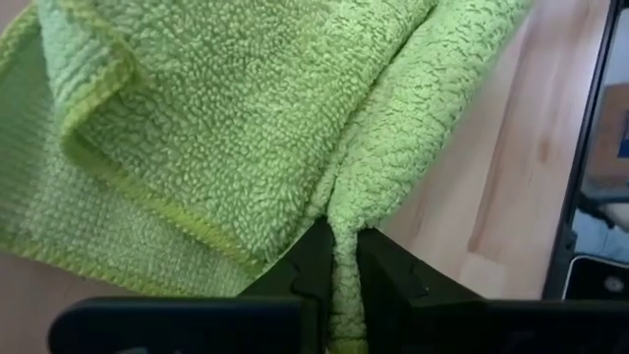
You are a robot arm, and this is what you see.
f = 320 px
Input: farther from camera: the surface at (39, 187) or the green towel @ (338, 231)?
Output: green towel @ (338, 231)
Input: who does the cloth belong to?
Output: can't tell that from the photo.
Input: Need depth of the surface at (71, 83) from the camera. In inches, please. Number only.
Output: 2.6
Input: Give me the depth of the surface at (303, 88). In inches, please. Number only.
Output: 3.8
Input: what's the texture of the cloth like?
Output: it has a fuzzy, looped, bumpy texture like terry or microfiber.
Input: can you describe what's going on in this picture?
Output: a black gripper is pinching a light green cloth above a pale wooden surface. the cloth is bunched up where it's held and spreads out toward the upper left. past the edge of the wood on the right there's some blurry clutter, including something brown.
